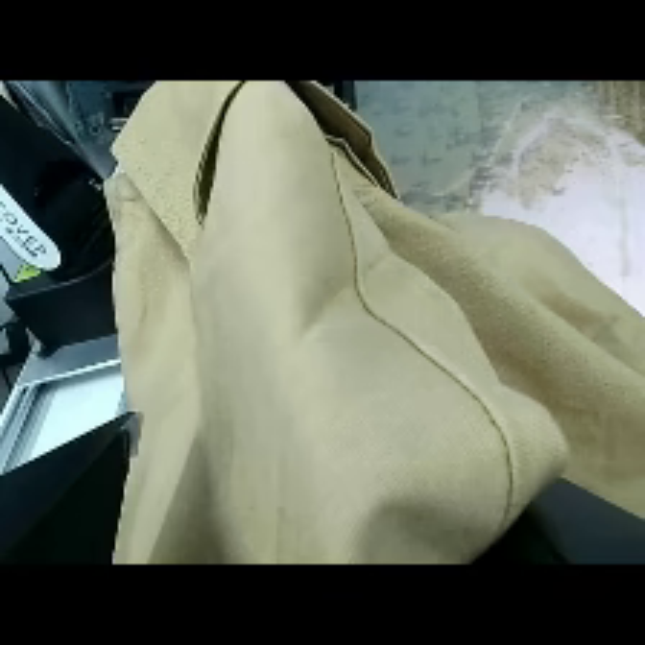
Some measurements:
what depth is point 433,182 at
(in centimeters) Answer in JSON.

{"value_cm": 64}

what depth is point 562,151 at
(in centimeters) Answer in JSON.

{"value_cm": 61}

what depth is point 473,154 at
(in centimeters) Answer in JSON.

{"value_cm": 65}

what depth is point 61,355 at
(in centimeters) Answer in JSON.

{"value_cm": 64}

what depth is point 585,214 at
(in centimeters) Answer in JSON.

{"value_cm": 53}

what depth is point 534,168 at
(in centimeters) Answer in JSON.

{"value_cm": 60}

